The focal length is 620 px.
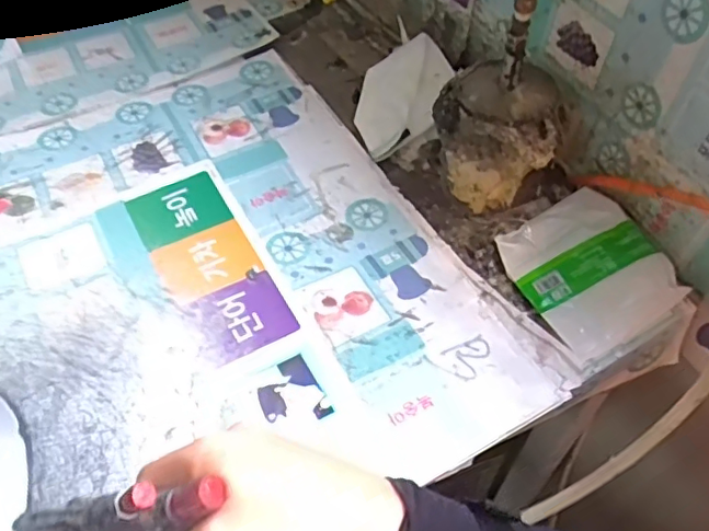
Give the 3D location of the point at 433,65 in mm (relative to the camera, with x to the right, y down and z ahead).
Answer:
(84, -213, 658)

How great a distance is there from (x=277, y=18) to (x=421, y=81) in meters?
0.255

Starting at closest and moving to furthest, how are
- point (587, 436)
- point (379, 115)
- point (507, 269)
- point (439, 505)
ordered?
point (439, 505), point (507, 269), point (379, 115), point (587, 436)

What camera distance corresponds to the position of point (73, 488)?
1.424 feet

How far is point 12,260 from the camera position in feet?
1.859

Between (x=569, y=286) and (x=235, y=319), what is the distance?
286 millimetres

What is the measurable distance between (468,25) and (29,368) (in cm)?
54.6

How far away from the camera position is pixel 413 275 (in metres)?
0.550

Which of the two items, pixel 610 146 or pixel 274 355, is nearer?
pixel 274 355

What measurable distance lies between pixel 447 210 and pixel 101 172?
0.354 metres

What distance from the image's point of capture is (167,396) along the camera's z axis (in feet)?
1.572

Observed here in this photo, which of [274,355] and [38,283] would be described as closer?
[274,355]

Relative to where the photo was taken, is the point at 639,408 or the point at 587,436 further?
the point at 587,436

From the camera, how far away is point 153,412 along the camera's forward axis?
0.470 meters

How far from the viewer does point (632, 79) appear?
517mm

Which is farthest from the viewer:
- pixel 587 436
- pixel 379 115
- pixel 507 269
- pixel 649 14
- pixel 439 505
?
pixel 587 436

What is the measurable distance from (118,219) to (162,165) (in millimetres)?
80

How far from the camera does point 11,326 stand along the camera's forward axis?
0.526m

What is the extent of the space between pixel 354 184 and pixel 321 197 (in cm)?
3.6

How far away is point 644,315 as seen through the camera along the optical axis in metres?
0.516

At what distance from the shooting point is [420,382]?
0.486 meters

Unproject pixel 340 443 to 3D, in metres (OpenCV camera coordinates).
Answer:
(-0.010, 0.131, 0.453)

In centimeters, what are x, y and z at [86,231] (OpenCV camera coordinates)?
(-25.3, -3.2, 58.6)
